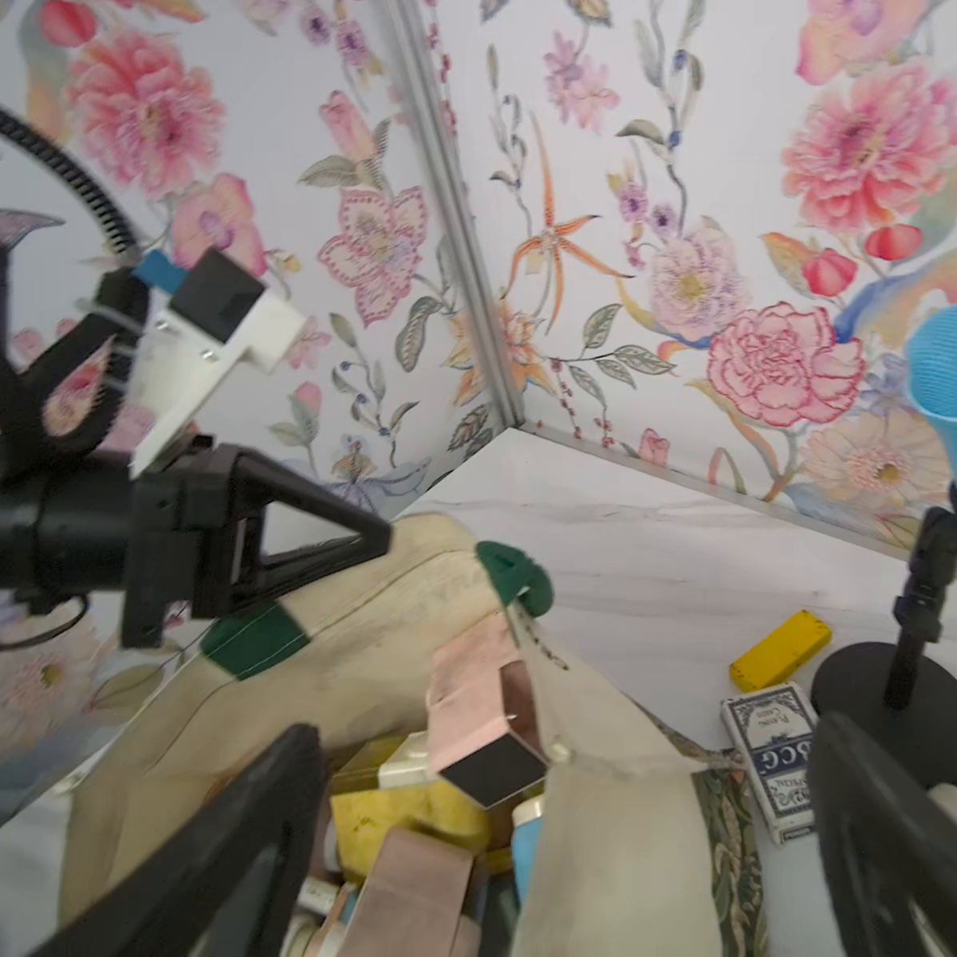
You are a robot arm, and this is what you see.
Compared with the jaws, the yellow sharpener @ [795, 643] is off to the right.
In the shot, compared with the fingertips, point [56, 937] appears lower.
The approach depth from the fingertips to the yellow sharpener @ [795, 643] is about 0.28 m.
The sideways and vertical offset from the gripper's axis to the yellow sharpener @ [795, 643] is 0.20 m to the right and 0.25 m down.
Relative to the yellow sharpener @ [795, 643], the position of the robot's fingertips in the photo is lower.
